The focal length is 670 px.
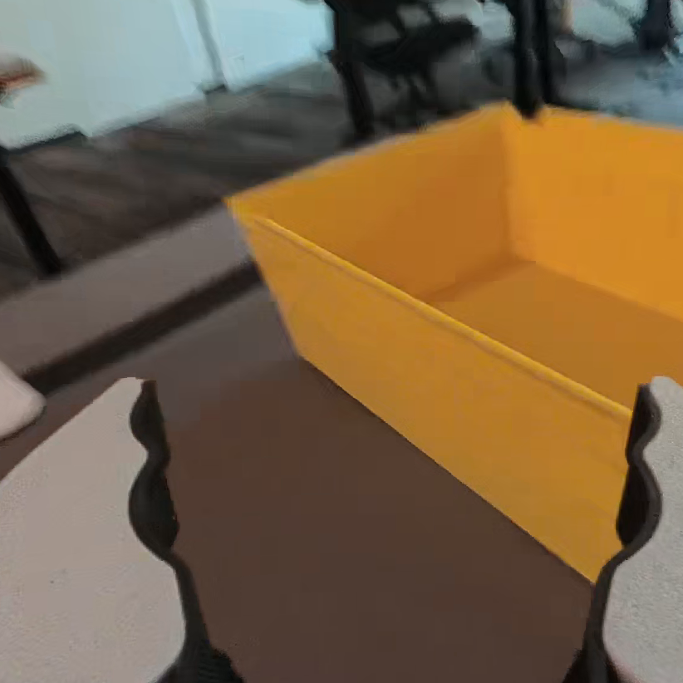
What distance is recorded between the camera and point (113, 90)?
4740 millimetres

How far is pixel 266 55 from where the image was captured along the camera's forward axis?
535.6 cm

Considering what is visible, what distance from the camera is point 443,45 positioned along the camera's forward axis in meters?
2.89

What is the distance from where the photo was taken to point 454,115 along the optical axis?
10.036 feet

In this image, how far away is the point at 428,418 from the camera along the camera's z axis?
0.31m

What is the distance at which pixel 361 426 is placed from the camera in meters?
0.36

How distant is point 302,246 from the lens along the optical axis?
32.9 cm

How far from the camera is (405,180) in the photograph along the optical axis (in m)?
0.43

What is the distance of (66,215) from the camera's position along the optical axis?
3270mm
